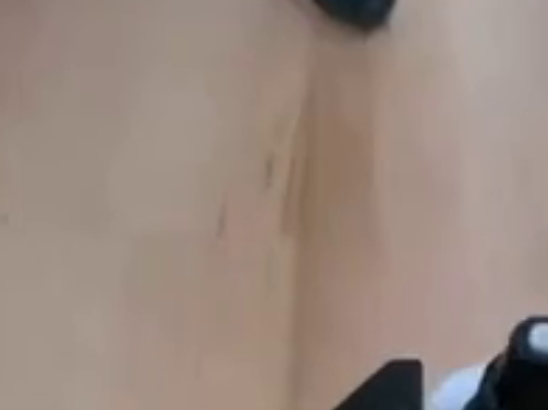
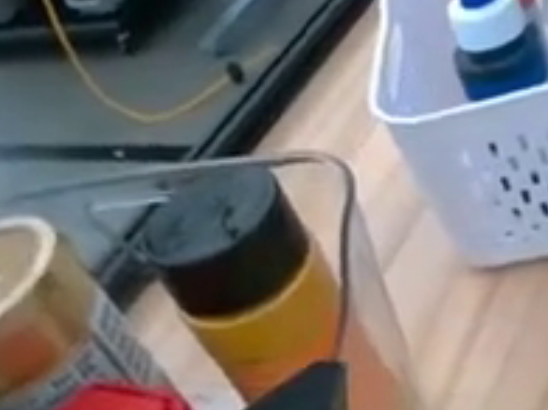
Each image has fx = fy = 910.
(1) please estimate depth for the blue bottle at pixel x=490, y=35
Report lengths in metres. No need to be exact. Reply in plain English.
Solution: Somewhere near 0.33 m.
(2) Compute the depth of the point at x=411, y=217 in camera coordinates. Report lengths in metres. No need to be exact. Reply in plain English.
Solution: Looks like 0.42 m.
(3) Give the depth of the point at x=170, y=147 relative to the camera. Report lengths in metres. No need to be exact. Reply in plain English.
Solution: Estimated at 2.46 m.
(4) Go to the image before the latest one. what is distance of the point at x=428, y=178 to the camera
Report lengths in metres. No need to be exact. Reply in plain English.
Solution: The depth is 0.25 m.
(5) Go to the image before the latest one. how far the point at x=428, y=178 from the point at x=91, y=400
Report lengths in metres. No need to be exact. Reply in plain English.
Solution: They're about 0.10 m apart.
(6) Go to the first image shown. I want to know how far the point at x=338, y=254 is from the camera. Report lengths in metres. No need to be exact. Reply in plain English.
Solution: Roughly 0.24 m.
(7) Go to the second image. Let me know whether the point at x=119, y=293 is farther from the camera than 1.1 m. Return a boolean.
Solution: False
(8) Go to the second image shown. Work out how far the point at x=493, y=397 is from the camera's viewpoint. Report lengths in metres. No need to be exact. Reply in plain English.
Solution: It's 0.32 m away.
